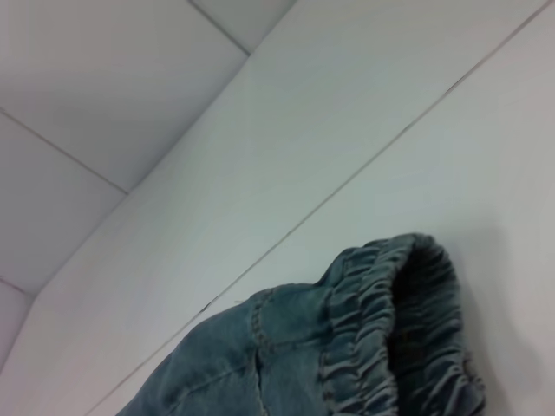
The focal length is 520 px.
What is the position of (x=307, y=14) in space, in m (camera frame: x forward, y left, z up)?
(0.813, -0.038, 0.301)

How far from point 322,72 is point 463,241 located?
1.250 feet

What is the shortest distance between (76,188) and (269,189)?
64.0 centimetres

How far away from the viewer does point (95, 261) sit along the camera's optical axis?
0.98 metres

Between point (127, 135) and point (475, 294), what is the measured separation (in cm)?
84.0

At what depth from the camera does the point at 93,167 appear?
1.03 metres

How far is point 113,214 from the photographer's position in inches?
43.13

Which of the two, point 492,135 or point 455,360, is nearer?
point 455,360

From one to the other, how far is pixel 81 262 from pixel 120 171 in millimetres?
208

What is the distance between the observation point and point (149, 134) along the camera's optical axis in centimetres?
99.1

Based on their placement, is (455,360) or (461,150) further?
(461,150)

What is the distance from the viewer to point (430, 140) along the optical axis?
1.234ft

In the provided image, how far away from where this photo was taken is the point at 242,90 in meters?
0.86

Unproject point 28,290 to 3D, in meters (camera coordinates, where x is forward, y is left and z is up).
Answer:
(1.197, 0.575, -0.184)

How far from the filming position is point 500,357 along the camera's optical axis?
23.7 cm

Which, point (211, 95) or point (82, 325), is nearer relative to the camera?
point (82, 325)

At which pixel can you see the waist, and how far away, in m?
(408, 329), 0.267 m

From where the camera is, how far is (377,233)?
1.182 ft
